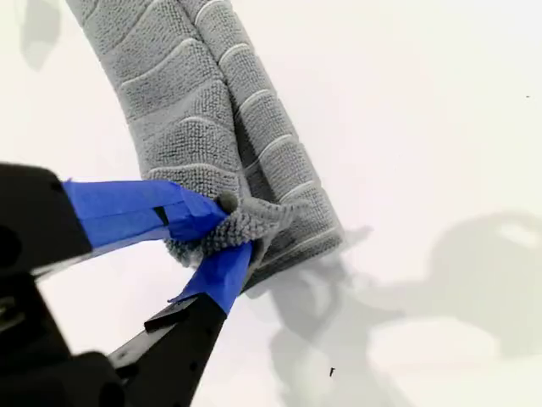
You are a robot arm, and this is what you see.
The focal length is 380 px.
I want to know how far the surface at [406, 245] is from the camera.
16.3 cm

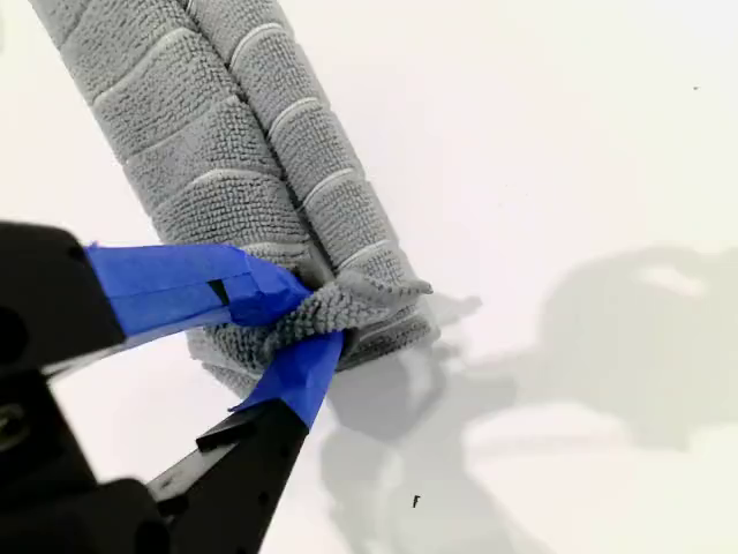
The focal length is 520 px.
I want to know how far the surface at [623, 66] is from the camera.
13.3 cm

